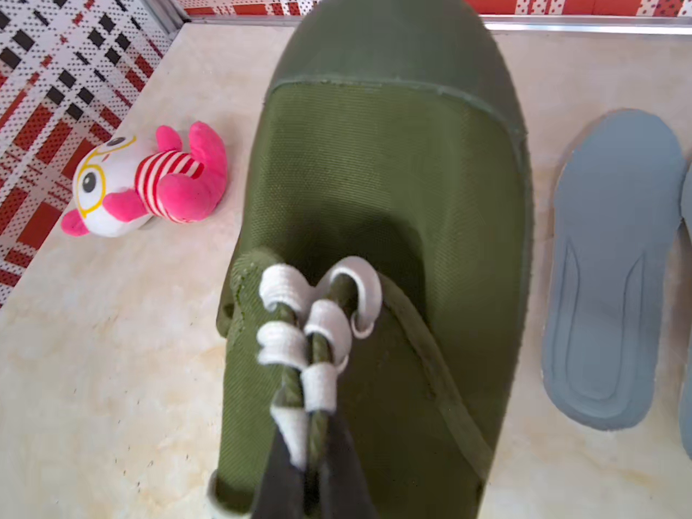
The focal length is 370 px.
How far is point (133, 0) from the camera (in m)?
0.613
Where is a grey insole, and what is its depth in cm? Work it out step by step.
Position in the image: (617, 195)
Endpoints: (595, 427), (627, 110)
Size in pixels = √((627 - 595)² + (427 - 110)²) = 319 px
Actual size ≈ 24.8 cm
Depth = focal length · actual size / size in pixels = 370 · 24.8 / 319 = 28.8 cm
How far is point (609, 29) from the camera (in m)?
0.376
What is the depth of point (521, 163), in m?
0.108
